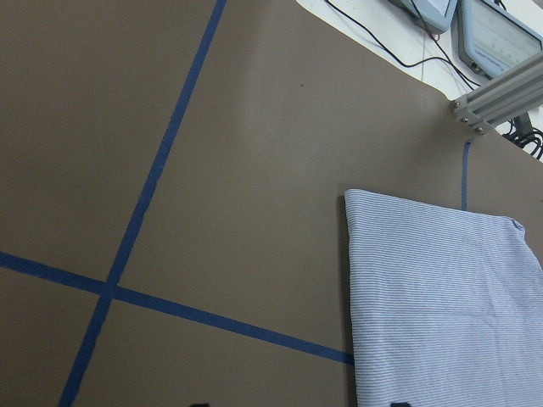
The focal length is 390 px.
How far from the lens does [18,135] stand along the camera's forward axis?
0.31m

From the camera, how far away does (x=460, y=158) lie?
569 millimetres

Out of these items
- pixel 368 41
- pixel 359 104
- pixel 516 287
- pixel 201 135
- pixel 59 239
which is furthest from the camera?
pixel 368 41

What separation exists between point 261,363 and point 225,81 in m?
0.28

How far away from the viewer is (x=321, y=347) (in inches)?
14.89

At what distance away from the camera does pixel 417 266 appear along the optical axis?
463mm

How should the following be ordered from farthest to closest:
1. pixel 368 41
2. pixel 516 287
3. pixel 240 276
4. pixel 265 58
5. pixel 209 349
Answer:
pixel 368 41 > pixel 516 287 > pixel 265 58 > pixel 240 276 > pixel 209 349

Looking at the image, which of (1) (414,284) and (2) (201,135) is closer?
(2) (201,135)

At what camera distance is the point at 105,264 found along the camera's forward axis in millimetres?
311

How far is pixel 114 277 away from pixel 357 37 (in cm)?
60.2

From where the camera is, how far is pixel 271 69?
1.474ft

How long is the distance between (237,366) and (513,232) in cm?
44.5

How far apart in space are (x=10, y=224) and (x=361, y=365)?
12.84 inches

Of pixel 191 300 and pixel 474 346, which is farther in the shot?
pixel 474 346

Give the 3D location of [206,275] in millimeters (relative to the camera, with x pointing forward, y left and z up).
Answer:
(346, 57, -62)

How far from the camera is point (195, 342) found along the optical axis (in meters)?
0.33

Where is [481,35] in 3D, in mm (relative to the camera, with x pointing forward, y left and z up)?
(860, -459, 374)

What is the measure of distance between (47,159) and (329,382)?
314mm

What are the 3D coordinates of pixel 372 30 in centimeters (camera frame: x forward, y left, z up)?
(73.0, -18.5, 32.4)

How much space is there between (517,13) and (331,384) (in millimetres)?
1123

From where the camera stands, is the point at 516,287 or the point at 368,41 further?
the point at 368,41

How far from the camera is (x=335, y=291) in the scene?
40.4 cm

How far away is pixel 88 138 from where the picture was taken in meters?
0.33
